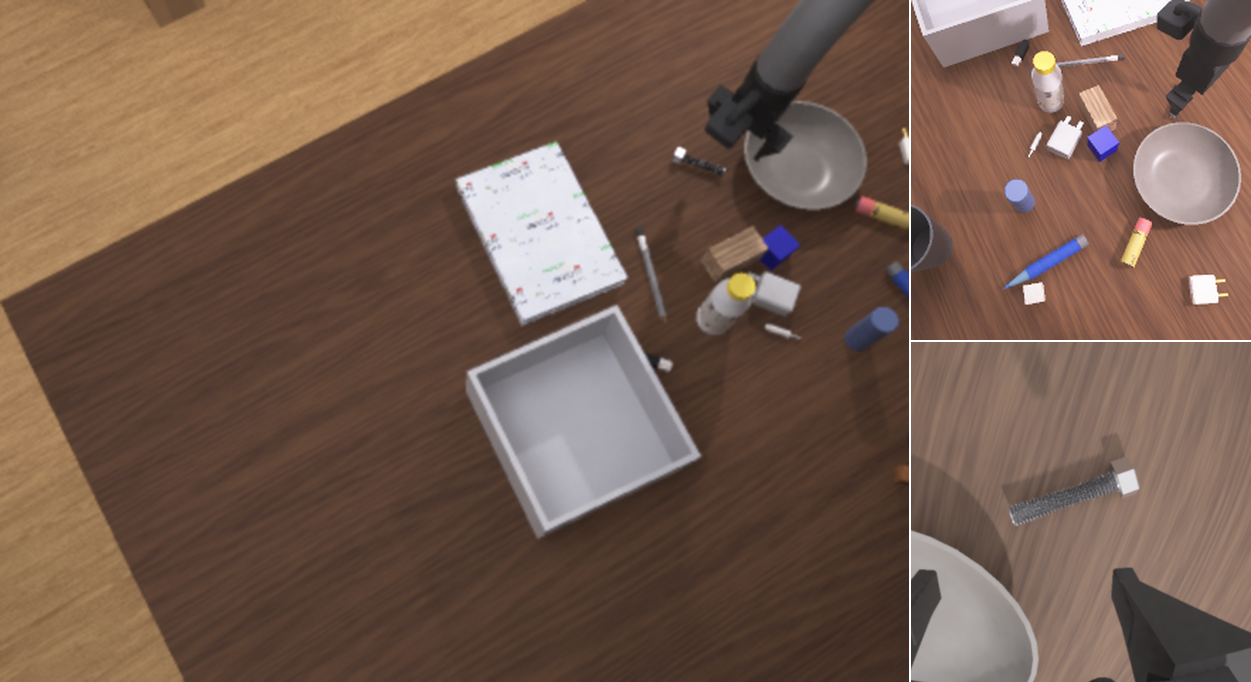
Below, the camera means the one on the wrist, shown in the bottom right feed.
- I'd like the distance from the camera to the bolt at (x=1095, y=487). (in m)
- ~0.16m.
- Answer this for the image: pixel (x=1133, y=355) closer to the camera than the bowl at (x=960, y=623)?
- Yes.
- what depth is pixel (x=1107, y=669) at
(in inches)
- ~9in.
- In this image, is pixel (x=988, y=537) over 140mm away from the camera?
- Yes.
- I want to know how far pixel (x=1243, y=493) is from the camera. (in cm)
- ~19cm.
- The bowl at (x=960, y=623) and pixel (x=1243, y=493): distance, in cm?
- ~21cm.
